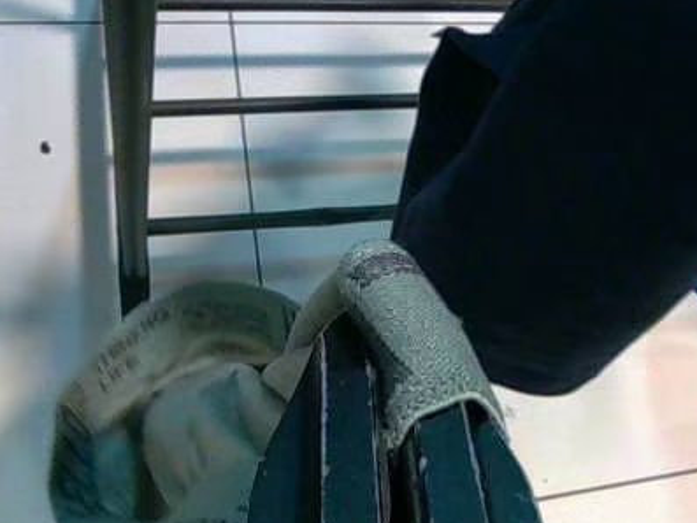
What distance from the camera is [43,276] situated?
65.6cm

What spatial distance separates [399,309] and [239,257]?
0.639m

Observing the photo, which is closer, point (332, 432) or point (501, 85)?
point (332, 432)

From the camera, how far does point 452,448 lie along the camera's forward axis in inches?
2.95

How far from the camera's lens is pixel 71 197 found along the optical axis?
683mm

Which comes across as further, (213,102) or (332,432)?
(213,102)

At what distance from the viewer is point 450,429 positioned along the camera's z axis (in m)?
0.077

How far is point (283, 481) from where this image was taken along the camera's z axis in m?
0.074

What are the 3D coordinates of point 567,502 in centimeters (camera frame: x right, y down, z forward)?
(22.3, 24.5, 73.3)

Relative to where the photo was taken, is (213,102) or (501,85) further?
(213,102)

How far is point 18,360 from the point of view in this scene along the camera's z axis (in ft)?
2.072

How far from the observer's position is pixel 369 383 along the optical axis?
83mm

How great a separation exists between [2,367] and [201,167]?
26.8 cm

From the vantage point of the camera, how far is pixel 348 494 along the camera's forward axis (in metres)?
0.071

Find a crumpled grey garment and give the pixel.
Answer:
(157, 430)

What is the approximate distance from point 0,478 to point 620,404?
0.622 metres

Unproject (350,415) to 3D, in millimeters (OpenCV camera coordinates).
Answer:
(0, 17, 78)

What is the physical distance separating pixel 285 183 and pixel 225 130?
8.4cm
